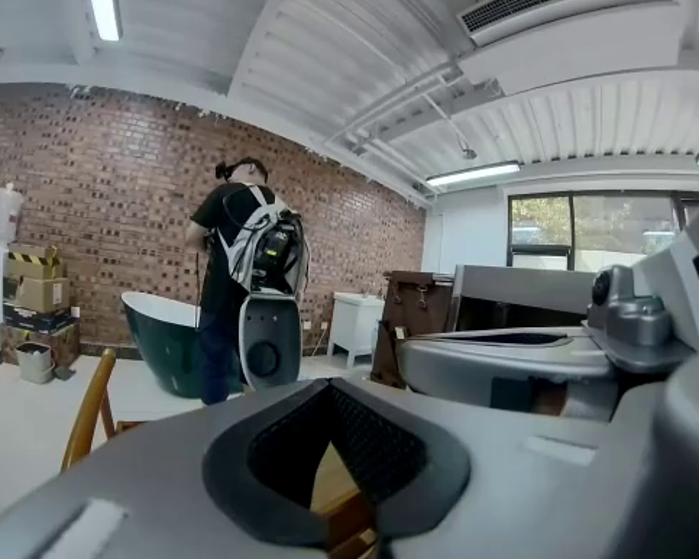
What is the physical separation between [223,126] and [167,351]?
205.3 centimetres

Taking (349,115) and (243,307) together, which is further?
(349,115)

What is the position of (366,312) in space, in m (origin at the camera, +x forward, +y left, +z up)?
(2.494, -0.202, -0.374)

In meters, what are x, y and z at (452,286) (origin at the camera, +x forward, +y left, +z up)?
(0.565, -0.276, -0.018)

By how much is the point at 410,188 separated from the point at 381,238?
3.482 ft

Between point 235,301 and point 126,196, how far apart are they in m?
1.592

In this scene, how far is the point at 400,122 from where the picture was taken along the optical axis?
88.27 inches

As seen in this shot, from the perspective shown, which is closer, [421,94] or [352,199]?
[421,94]

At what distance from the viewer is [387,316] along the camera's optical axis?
0.769 metres

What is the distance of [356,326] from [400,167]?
216.9cm

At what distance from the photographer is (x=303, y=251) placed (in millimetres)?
1083

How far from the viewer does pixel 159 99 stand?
118.8 centimetres

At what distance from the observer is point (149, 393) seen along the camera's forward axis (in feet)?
3.515

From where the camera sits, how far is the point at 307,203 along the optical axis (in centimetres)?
234.1

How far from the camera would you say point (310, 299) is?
2504 mm

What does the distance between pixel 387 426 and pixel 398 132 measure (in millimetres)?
2855

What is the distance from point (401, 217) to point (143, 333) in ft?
11.547

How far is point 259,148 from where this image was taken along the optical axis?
1911mm

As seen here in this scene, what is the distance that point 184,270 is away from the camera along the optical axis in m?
1.612

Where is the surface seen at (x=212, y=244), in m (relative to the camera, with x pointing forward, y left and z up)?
(0.877, 0.631, 0.164)

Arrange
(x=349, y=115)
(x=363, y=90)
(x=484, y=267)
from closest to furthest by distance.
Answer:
(x=484, y=267) < (x=363, y=90) < (x=349, y=115)

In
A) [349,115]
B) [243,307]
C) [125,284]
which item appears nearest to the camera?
[243,307]
